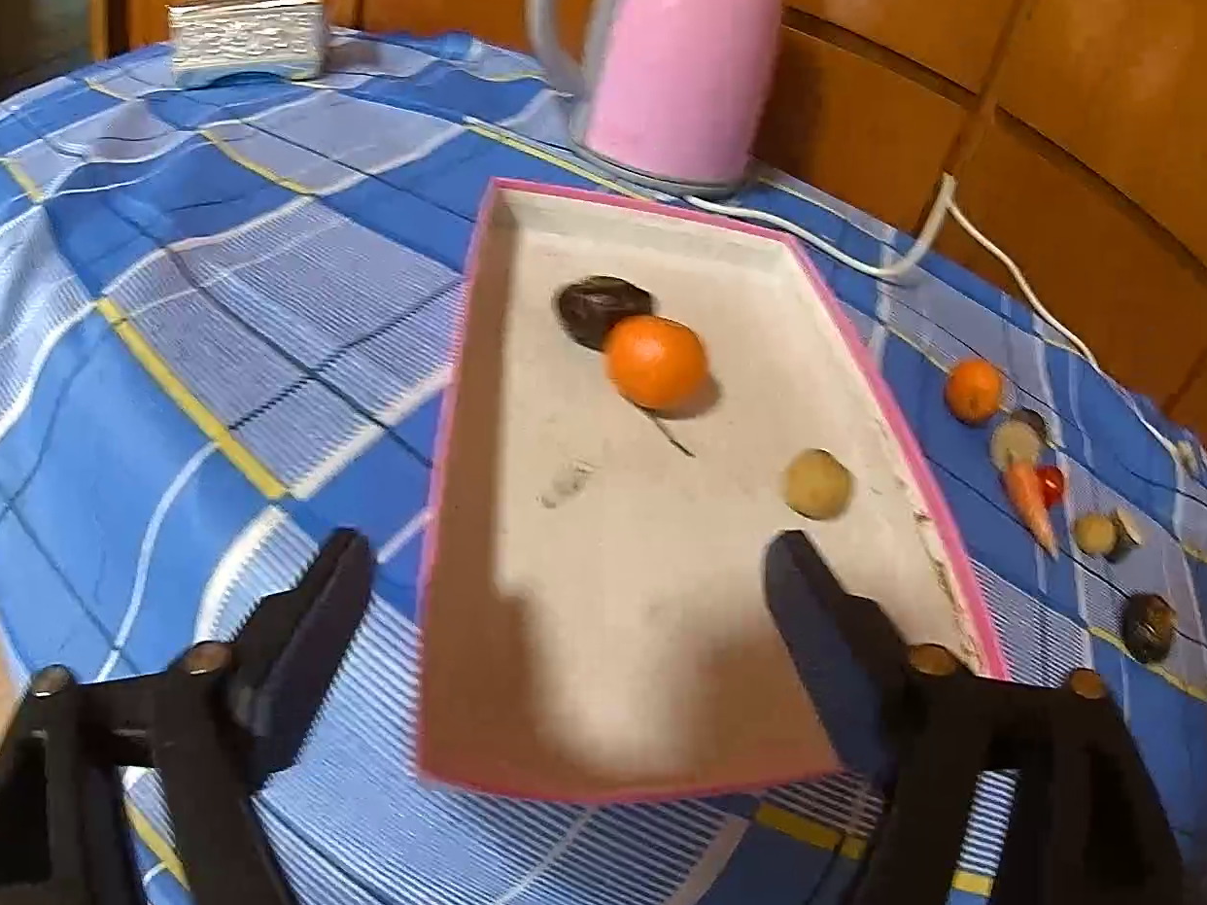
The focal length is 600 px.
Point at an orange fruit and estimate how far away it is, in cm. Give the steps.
Position in the image: (655, 358)
Edge pixels: (603, 346), (704, 379)
Span in the image = sqrt((704 - 603)^2 + (379 - 346)^2) = 106 px
Actual span ≈ 4.1 cm
Distance = focal length * actual span / span in the image = 600 * 4.1 / 106 = 23.2 cm
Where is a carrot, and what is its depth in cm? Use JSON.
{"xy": [1021, 485], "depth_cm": 25.2}
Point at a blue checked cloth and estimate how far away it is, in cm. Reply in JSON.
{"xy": [201, 296], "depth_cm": 24.3}
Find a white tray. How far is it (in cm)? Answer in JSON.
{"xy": [601, 647], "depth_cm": 16.3}
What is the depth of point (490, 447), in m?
0.21
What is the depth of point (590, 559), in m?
0.19
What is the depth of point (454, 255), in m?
0.31
